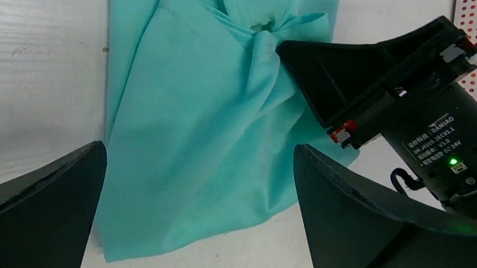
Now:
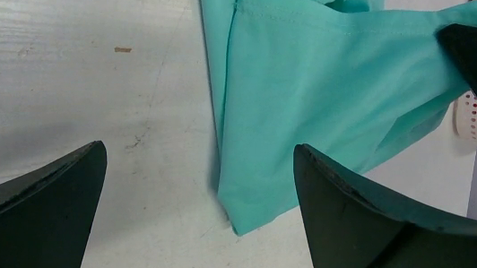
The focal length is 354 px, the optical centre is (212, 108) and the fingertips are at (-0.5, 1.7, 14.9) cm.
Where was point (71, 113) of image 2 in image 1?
[60, 110]
